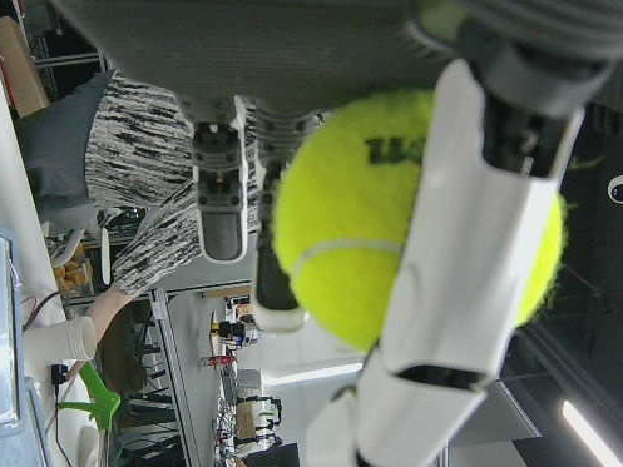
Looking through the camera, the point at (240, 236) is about 19 centimetres away.
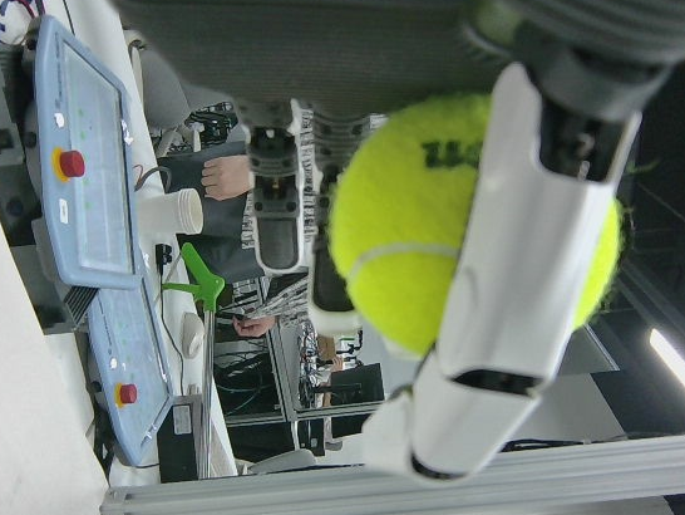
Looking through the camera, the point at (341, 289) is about 17 centimetres away.
